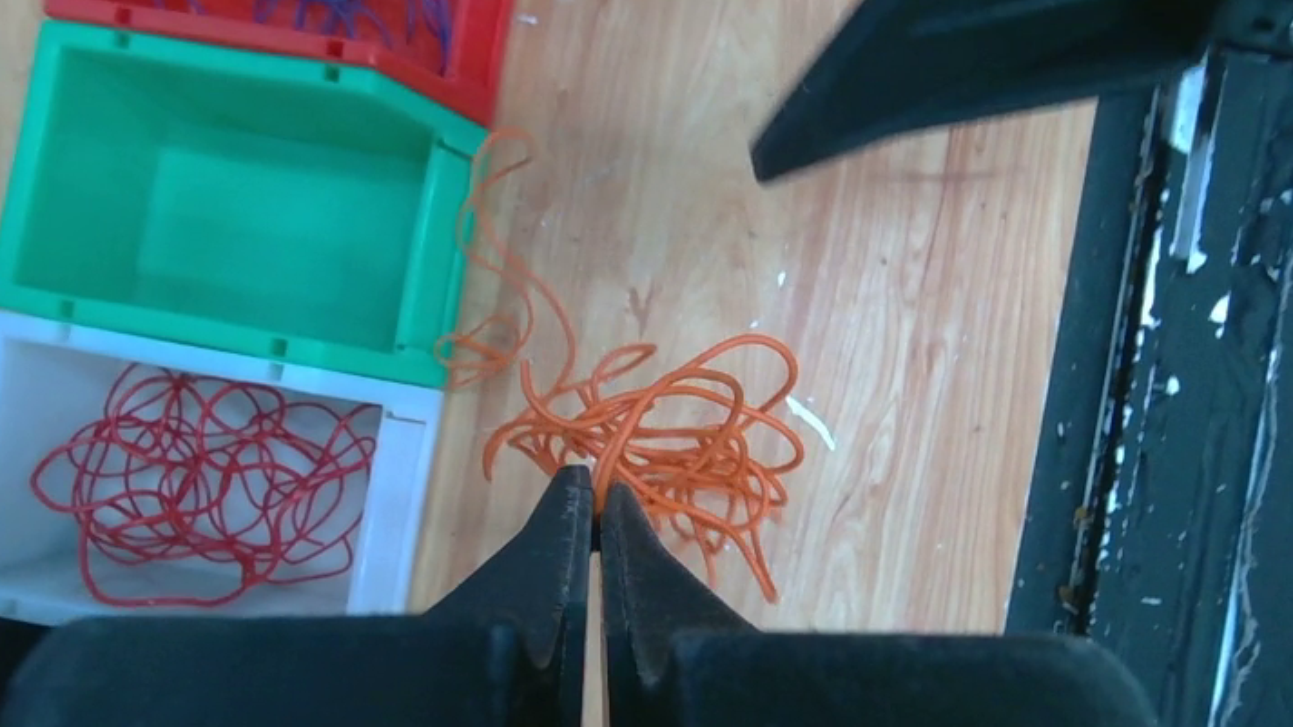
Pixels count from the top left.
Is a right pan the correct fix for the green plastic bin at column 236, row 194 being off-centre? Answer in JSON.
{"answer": "no"}
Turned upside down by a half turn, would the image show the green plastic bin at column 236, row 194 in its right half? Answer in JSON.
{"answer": "yes"}
